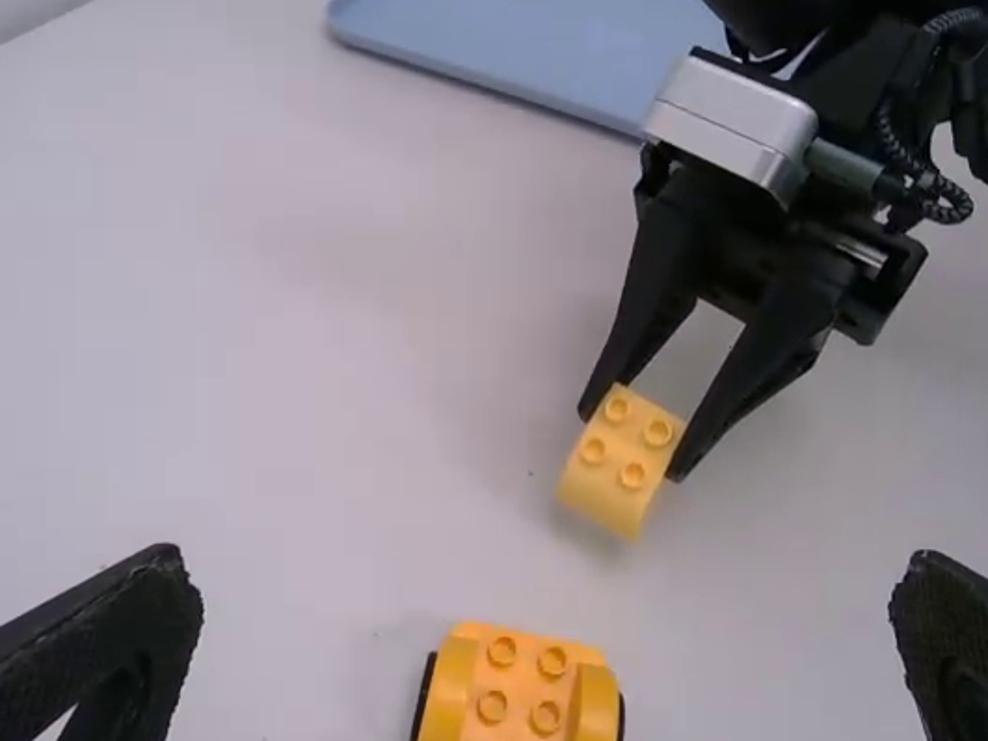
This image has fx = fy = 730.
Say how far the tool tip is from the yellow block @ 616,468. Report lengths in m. 0.15
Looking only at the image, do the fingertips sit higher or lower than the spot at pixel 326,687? higher
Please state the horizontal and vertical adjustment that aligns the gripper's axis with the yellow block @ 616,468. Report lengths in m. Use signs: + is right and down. (0.03, 0.08)
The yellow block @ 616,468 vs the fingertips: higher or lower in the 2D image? higher
